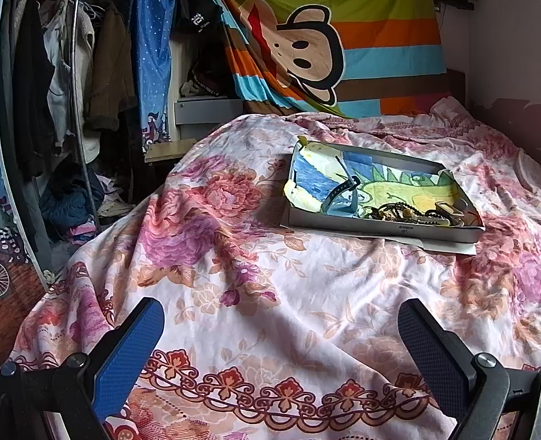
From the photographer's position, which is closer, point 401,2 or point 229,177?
point 229,177

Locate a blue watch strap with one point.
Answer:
[339, 192]

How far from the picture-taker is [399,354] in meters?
0.202

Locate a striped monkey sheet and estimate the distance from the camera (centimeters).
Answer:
[331, 29], 142.1 centimeters

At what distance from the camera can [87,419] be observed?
0.140 feet

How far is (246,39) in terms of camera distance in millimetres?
1335

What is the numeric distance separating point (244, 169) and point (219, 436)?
1.563 feet

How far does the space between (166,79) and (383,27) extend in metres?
1.377

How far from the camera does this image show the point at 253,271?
29.9 cm

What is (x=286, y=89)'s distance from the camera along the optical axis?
147.1 centimetres

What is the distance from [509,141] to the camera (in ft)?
3.260

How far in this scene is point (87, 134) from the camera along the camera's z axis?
836 millimetres

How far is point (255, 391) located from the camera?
198 mm

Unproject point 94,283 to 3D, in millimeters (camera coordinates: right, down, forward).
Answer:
(-216, 77, 291)

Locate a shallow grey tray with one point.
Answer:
[377, 227]

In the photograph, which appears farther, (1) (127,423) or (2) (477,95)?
(2) (477,95)

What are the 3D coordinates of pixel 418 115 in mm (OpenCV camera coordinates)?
(900, -644, 1466)

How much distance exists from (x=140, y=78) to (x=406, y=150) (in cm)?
108.7

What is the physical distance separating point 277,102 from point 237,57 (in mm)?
327

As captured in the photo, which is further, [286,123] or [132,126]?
[132,126]
